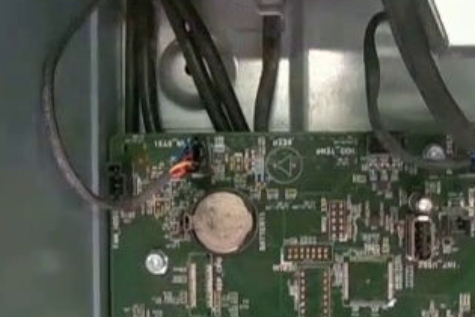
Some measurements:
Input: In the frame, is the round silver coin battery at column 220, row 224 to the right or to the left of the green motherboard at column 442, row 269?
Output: left
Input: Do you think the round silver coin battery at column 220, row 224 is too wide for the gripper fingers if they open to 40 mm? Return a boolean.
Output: false
